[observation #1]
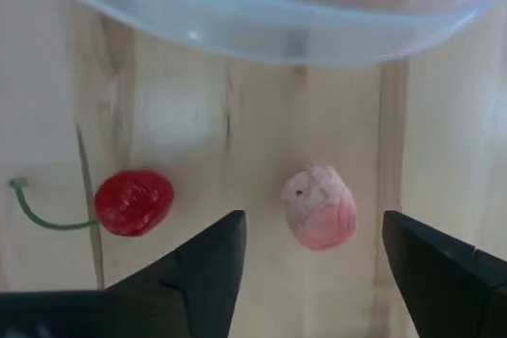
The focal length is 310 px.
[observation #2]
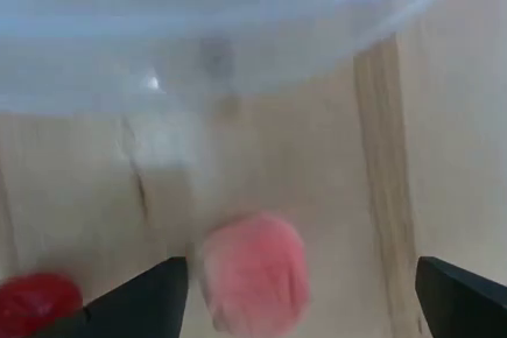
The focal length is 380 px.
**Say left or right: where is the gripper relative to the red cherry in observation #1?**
right

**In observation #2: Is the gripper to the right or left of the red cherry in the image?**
right

